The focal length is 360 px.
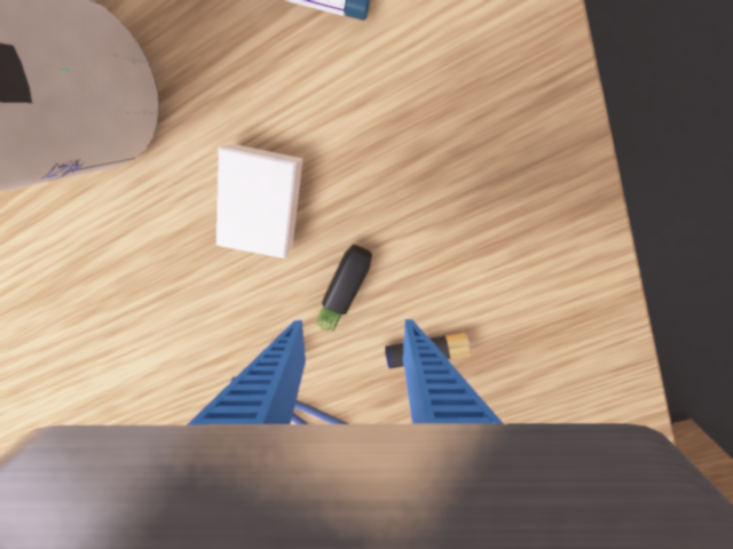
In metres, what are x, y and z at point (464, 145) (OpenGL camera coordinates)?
(0.048, 0.063, -0.175)

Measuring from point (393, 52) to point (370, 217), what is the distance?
7.7 cm

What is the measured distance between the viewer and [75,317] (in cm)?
22.4

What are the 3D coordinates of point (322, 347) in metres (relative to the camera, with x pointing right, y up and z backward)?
(-0.028, -0.047, -0.228)

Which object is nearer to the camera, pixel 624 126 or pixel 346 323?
pixel 346 323

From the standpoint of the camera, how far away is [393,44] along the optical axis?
0.16m

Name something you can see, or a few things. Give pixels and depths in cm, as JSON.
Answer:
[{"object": "battery", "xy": [444, 343], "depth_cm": 21.1}, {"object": "block", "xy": [257, 199], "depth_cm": 17.1}, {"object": "plug", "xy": [344, 286], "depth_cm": 19.3}]

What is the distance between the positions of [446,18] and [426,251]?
107 millimetres

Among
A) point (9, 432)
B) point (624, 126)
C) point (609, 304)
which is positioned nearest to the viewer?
point (609, 304)

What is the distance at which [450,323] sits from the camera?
0.22m

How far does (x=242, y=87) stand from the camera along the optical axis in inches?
6.59

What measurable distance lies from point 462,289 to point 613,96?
1074mm

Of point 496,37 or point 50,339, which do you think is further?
point 50,339

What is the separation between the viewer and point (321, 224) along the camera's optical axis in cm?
19.4

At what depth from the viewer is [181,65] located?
16.4 cm

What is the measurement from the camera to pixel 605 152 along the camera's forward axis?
0.17 metres

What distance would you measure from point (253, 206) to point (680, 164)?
130.6 centimetres

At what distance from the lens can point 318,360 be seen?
9.17 inches
